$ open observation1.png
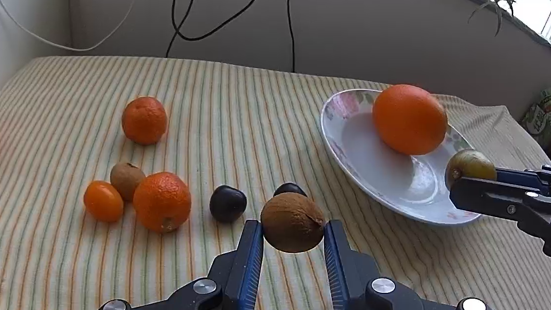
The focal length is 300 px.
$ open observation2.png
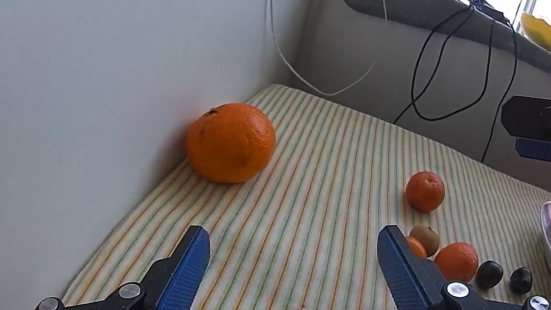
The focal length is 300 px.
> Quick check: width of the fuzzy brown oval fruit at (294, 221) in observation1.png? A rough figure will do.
0.03 m.
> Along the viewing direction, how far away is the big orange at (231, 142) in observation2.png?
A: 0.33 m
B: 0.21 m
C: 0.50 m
B
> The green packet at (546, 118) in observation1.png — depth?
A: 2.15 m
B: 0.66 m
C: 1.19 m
B
